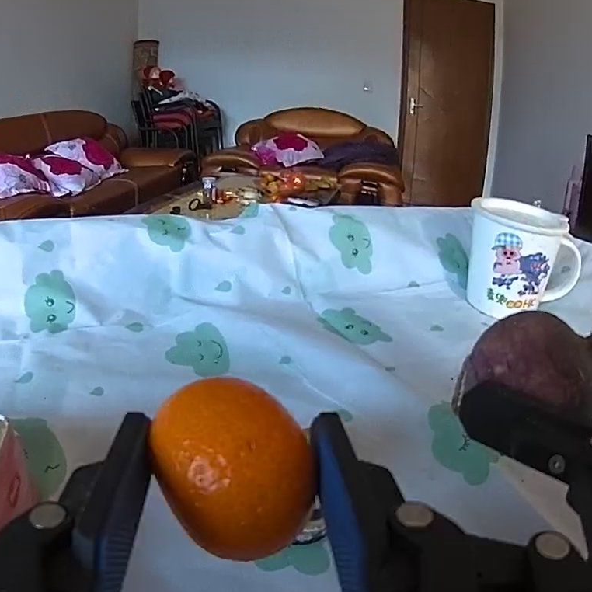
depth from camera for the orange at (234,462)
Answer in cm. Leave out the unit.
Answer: 9.7
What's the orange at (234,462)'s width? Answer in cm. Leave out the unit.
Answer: 3.5
